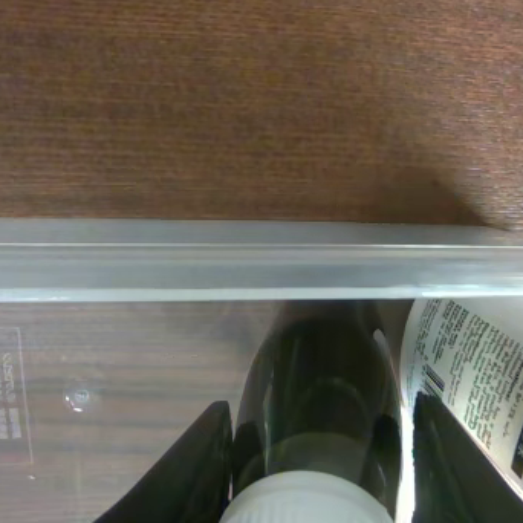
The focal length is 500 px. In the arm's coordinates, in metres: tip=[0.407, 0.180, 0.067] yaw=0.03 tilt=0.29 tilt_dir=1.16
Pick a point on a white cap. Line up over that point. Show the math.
White cap: pixel (295, 497)
Spot straight below the gripper: (301, 428)
Offset right in the picture ≈ -0.004 m
Offset up in the picture ≈ 0.005 m, after correcting for the viewing angle (in raw pixels, the point is below the landing spot)
Picture right, in the arm's axes = (cos(yaw), sin(yaw)) = (cos(0.03), sin(0.03)) = (1.000, 0.030)
Picture up, in the arm's axes = (-sin(yaw), cos(yaw)) = (-0.030, 1.000)
Move = offset right × picture right + offset up × picture up = -0.004 × (1.000, 0.030) + 0.005 × (-0.030, 1.000) = (-0.004, 0.005) m
Target = tip + move = (0.407, 0.180) + (-0.004, 0.005) = (0.403, 0.185) m
Distance to move = √((-0.004)² + 0.005²) = 0.006 m
Already lined up (within 0.02 m)? 0.006 < 0.02, so yes
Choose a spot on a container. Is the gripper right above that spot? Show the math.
Container: pixel (109, 315)
Spot straight below the gripper: (301, 428)
Offset right in the picture ≈ -0.054 m
Offset up in the picture ≈ 0.001 m
Picture right, in the arm's axes = (cos(yaw), sin(yaw)) = (cos(0.03), sin(0.03)) = (1.000, 0.030)
Picture up, in the arm's axes = (-sin(yaw), cos(yaw)) = (-0.030, 1.000)
Move = offset right × picture right + offset up × picture up = -0.054 × (1.000, 0.030) + 0.001 × (-0.030, 1.000) = (-0.054, -0.001) m
Target = tip + move = (0.407, 0.180) + (-0.054, -0.001) = (0.353, 0.179) m
Distance to move = √((-0.054)² + (-0.001)²) = 0.054 m
Lined up (within 0.02 m)? 0.054 ≥ 0.02, so no
